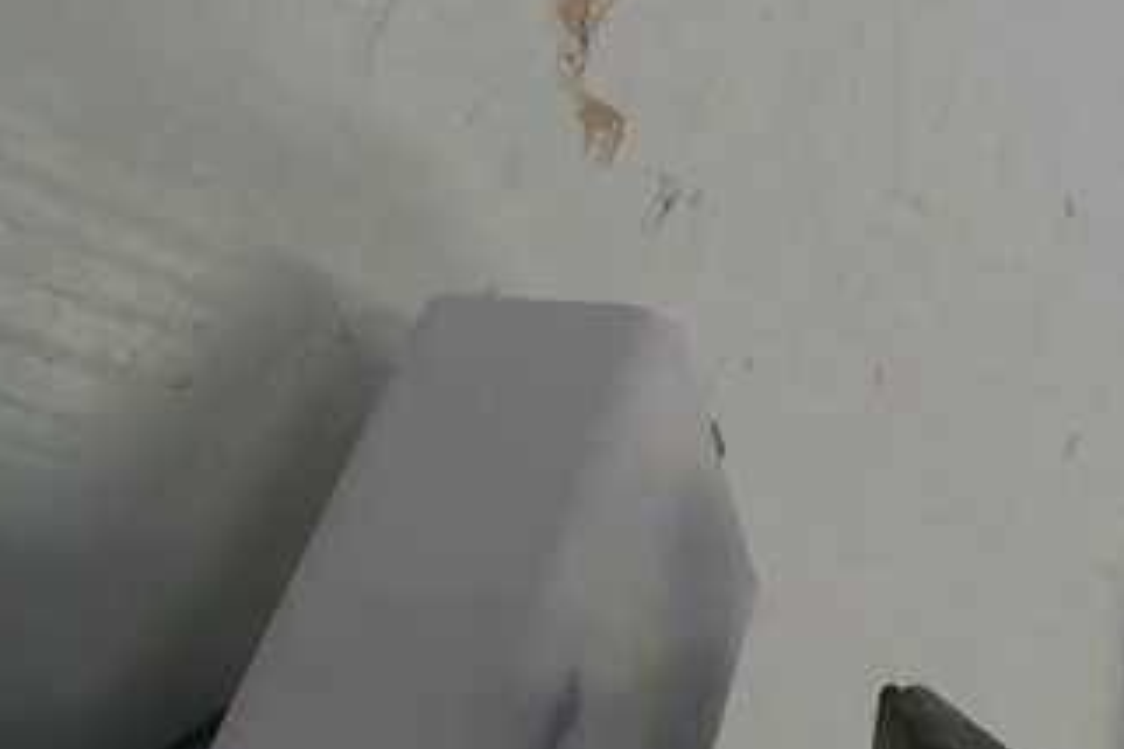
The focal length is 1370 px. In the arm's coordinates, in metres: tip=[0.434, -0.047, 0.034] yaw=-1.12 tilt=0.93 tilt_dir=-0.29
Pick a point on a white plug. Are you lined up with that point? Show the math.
White plug: at (505, 645)
Where the gripper would land if lowered vertically: (588, 705)
Error right in the picture ~ -0.028 m
Error up in the picture ~ 0.019 m
Picture right, in the arm's axes = (cos(yaw), sin(yaw)) = (cos(-1.12), sin(-1.12)) = (0.436, -0.900)
Picture up, in the arm's axes = (-sin(yaw), cos(yaw)) = (0.900, 0.436)
Move = error right * picture right + error up * picture up = -0.028 * (0.436, -0.900) + 0.019 * (0.900, 0.436) = (0.005, 0.033) m
Goal = tip + move = (0.434, -0.047) + (0.005, 0.033) = (0.439, -0.014) m
Distance to move = sqrt(0.005**2 + 0.033**2) = 0.033 m
Lined up (within 0.02 m)? 0.033 >= 0.02, so no
